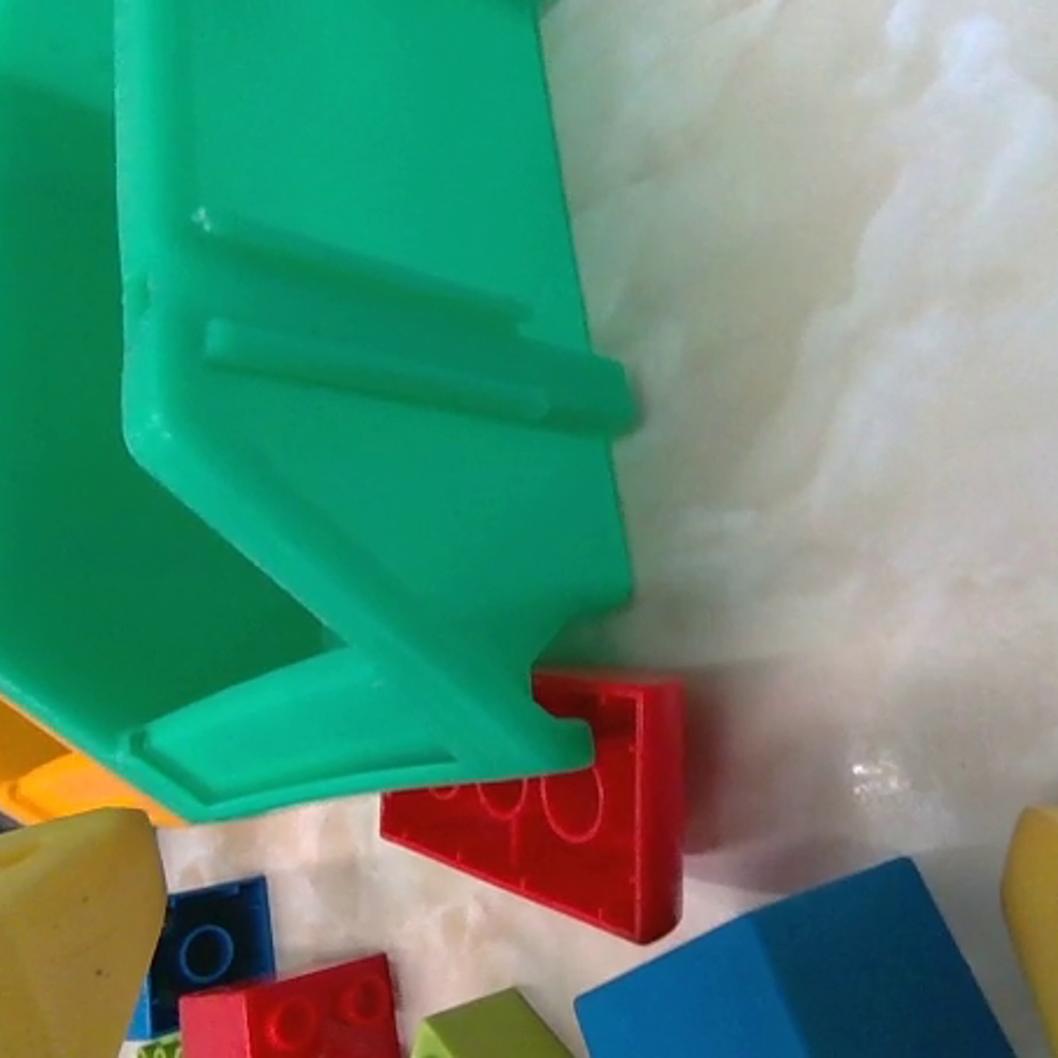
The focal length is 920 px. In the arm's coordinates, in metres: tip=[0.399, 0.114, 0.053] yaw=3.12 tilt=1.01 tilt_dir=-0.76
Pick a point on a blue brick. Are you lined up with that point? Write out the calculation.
Blue brick: at (814, 989)
Going straight down, the gripper lands at: (828, 807)
Error right in the picture ≈ 0.014 m
Error up in the picture ≈ -0.013 m
Picture right, in the arm's axes = (cos(yaw), sin(yaw)) = (cos(3.12), sin(3.12)) = (-1.000, 0.022)
Picture up, in the arm's axes = (-sin(yaw), cos(yaw)) = (-0.022, -1.000)
Move = error right × picture right + error up × picture up = 0.014 × (-1.000, 0.022) + (-0.013) × (-0.022, -1.000) = (-0.014, 0.013) m
New position = tip + move = (0.399, 0.114) + (-0.014, 0.013) = (0.385, 0.127) m
Length of the move = √((-0.014)² + 0.013²) = 0.019 m
Lined up (within 0.02 m)? 0.019 < 0.02, so yes
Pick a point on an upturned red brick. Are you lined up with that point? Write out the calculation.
Upturned red brick: at (604, 814)
Going straight down, the gripper lands at: (828, 807)
Error right in the picture ≈ -0.023 m
Error up in the picture ≈ -0.001 m
Picture right, in the arm's axes = (cos(yaw), sin(yaw)) = (cos(3.12), sin(3.12)) = (-1.000, 0.022)
Picture up, in the arm's axes = (-sin(yaw), cos(yaw)) = (-0.022, -1.000)
Move = error right × picture right + error up × picture up = -0.023 × (-1.000, 0.022) + (-0.001) × (-0.022, -1.000) = (0.023, 0.000) m
New position = tip + move = (0.399, 0.114) + (0.023, 0.000) = (0.422, 0.114) m
Length of the move = √(0.023² + 0.000²) = 0.023 m
Lined up (within 0.02 m)? 0.023 ≥ 0.02, so no
